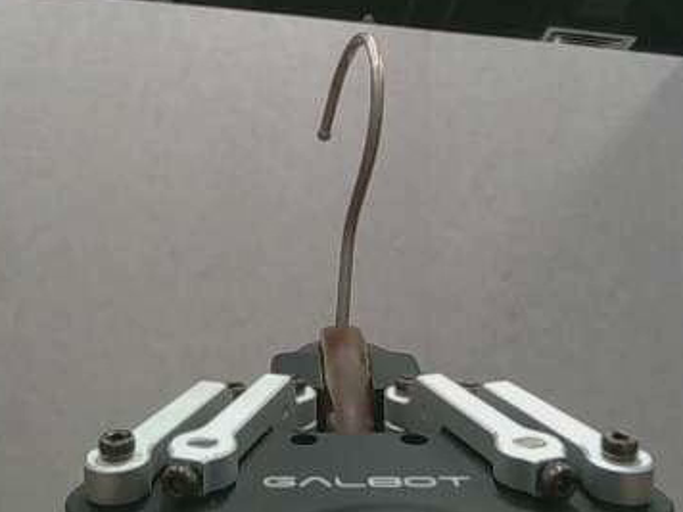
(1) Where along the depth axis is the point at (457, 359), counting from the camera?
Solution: 1.31 m
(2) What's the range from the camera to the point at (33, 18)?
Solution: 1.37 m
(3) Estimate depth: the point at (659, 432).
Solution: 1.32 m
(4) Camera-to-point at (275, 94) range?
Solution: 1.42 m
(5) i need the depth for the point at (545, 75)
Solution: 1.54 m
